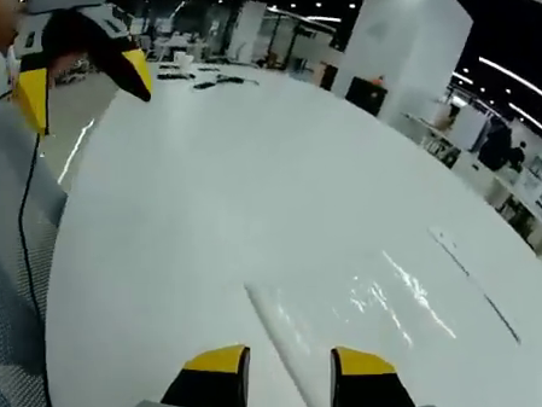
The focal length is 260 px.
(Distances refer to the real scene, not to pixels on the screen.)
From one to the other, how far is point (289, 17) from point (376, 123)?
544.6 centimetres

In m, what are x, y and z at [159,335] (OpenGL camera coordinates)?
(-0.093, -0.105, -0.175)

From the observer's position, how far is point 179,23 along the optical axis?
4.323m

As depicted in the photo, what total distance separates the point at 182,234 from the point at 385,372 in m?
0.247

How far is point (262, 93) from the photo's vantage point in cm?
93.8

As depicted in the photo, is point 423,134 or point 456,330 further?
point 423,134

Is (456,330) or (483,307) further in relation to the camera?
(483,307)

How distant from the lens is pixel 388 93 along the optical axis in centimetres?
236.7

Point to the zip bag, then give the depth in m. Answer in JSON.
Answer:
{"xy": [383, 302], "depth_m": 0.254}

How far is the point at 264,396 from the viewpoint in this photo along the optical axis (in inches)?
6.03

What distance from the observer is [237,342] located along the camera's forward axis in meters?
0.188

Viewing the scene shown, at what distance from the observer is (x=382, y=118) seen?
2.489m

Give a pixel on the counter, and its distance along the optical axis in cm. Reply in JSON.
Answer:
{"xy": [202, 193], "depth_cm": 33.9}

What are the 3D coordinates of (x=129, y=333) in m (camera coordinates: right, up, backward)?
(-0.119, -0.103, -0.167)

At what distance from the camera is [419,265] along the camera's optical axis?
32.5 cm

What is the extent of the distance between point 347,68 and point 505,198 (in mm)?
3526

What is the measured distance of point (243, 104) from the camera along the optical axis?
2.449 feet

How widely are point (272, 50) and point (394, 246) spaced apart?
606.7cm
